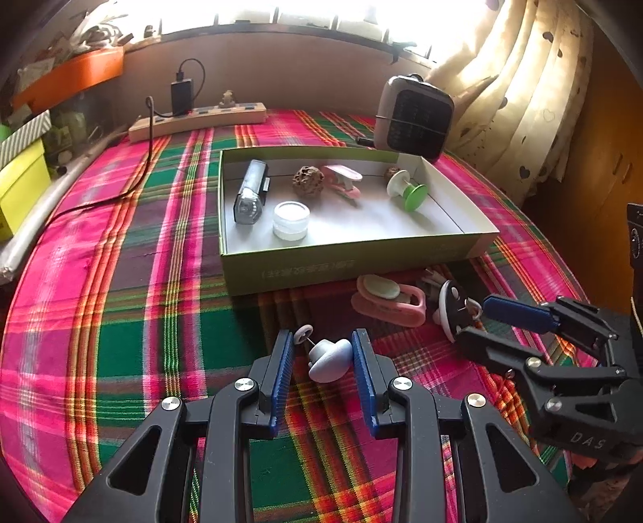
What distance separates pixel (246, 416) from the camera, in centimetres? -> 6.7 centimetres
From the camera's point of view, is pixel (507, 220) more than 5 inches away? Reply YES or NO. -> YES
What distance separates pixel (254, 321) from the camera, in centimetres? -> 13.8 centimetres
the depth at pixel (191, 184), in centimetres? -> 21.7 centimetres
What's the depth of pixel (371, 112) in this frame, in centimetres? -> 54.7 centimetres
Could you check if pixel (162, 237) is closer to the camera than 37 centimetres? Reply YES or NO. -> YES
